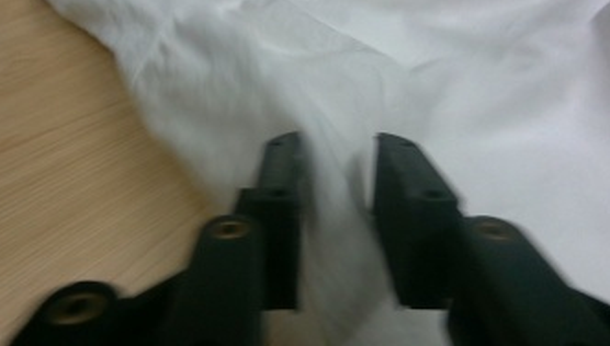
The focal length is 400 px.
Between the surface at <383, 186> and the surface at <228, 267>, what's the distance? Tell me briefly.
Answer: approx 4.8 centimetres
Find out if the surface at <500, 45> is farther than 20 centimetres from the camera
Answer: yes
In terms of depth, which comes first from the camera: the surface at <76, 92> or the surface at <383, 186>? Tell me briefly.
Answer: The surface at <383, 186> is nearer.
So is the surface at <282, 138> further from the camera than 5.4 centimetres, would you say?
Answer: yes
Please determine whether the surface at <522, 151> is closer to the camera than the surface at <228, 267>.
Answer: no
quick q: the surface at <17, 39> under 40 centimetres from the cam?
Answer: yes
